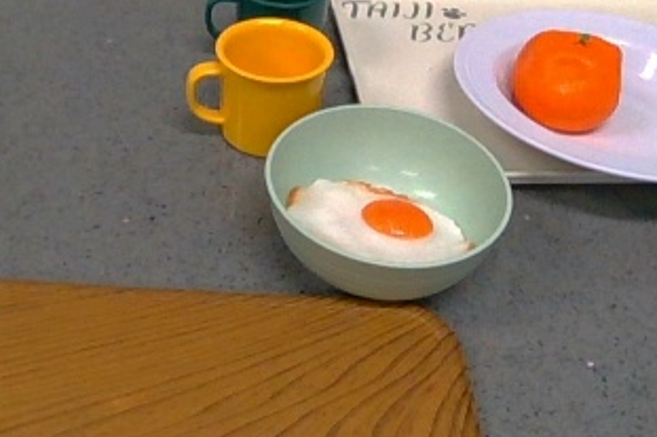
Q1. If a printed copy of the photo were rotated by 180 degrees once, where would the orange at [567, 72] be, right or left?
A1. left

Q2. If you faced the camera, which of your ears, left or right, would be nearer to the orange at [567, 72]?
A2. left

